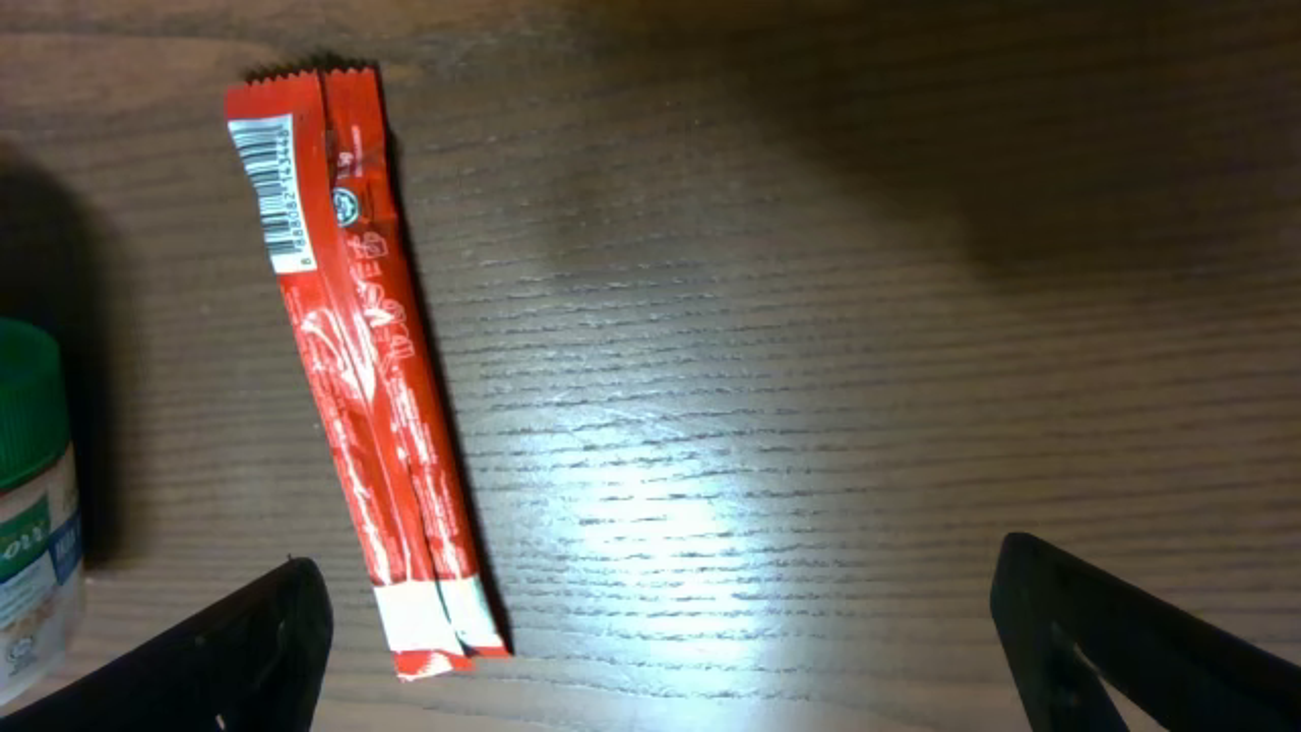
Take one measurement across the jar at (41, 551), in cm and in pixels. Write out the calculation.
Real span ≈ 8.5 cm
Endpoints: (41, 332), (41, 676)
Span in the image = 676 - 332 = 344 px
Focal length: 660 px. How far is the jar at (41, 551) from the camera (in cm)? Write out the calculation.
Distance from the camera = focal length · real span / span in the image = 660 · 8.5 / 344 = 16.3 cm
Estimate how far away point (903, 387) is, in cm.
14.7
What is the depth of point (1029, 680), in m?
0.087
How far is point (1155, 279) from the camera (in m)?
0.134
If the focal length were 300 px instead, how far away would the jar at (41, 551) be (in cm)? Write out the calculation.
Distance from the camera = focal length · real span / span in the image = 300 · 8.5 / 344 = 7.4 cm
